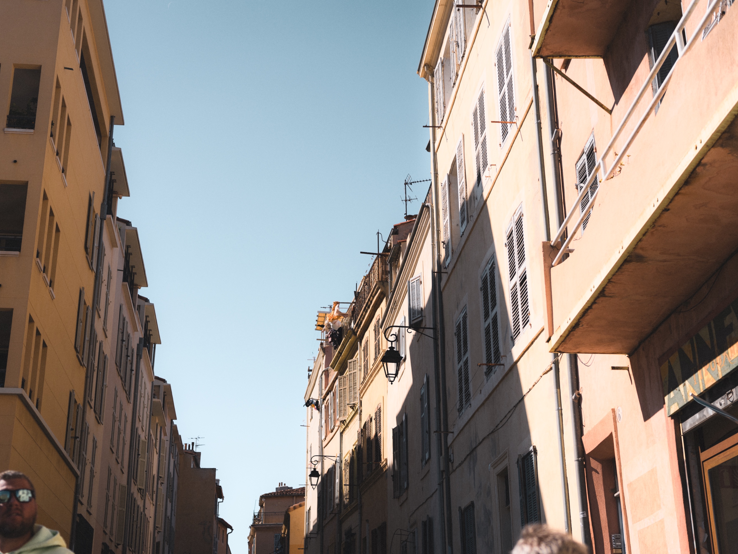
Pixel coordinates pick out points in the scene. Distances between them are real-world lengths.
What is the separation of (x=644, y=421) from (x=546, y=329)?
243 centimetres

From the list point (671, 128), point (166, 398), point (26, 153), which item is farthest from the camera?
point (166, 398)

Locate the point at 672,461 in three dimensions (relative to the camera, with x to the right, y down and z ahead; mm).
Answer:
(2924, 1775, 9079)

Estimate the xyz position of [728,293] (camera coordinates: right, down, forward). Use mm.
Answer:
(3068, 139, 8056)

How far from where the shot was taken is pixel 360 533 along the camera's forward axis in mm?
31108

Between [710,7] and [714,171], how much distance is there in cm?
119

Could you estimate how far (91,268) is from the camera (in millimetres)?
27186

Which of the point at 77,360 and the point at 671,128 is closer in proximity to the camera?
the point at 671,128

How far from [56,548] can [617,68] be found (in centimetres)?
830

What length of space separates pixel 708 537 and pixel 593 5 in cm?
564

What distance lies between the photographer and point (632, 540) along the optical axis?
32.9ft

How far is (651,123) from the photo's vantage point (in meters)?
7.80

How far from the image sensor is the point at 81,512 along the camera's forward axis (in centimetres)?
2731

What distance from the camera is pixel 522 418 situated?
542 inches

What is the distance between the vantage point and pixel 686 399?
8805 millimetres

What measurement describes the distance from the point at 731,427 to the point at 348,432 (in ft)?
92.4

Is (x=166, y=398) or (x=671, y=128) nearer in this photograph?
(x=671, y=128)

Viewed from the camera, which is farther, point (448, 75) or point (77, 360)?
point (77, 360)

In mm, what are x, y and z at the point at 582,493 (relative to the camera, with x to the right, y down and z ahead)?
(2570, 2595, 11326)

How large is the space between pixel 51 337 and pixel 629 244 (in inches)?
658

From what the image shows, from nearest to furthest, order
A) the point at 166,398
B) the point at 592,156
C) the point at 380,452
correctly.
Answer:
the point at 592,156
the point at 380,452
the point at 166,398

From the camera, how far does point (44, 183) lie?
20.2m

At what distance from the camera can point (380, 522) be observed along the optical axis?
2824cm
